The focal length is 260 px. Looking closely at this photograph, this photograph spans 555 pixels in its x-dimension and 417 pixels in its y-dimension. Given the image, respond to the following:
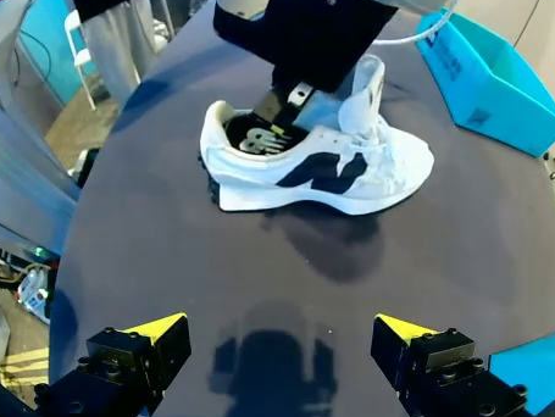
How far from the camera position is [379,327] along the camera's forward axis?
3.66 inches

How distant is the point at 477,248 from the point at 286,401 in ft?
1.09

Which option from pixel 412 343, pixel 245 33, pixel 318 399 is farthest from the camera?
pixel 318 399

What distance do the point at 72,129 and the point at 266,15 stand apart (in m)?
2.14

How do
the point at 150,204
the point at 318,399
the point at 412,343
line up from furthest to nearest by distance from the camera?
the point at 150,204, the point at 318,399, the point at 412,343

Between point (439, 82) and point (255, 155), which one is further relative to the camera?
point (439, 82)

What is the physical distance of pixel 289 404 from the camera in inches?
8.63

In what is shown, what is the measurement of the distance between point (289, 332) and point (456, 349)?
8.76 inches

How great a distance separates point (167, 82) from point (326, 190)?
1.292ft

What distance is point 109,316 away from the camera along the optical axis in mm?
256

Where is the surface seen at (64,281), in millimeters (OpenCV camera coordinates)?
(-318, 100, 272)

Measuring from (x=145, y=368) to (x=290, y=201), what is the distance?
0.26 m

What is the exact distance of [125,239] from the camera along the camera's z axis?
0.30 metres

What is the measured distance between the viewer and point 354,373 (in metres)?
0.23

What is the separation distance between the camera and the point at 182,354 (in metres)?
0.10

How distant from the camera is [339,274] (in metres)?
0.28

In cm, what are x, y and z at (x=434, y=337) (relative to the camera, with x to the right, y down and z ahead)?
(5.3, 4.2, 6.6)

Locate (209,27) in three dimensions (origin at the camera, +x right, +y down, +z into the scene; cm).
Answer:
(-18.2, -48.7, 54.5)

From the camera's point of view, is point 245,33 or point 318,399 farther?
point 318,399

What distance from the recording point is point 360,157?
251 millimetres

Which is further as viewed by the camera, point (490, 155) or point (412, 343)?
point (490, 155)

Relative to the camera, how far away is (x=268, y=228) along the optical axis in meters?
0.31

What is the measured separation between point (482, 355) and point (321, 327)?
0.810 feet
